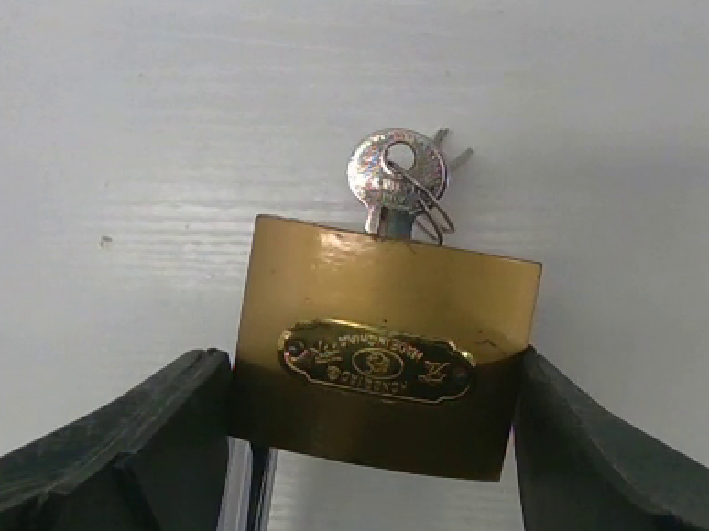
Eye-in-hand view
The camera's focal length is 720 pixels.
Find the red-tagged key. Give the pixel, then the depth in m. I can't tell, because I don't see any red-tagged key.
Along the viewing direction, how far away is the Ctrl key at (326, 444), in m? I don't see the Ctrl key anywhere in the frame.
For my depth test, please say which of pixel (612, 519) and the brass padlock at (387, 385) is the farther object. My answer is the brass padlock at (387, 385).
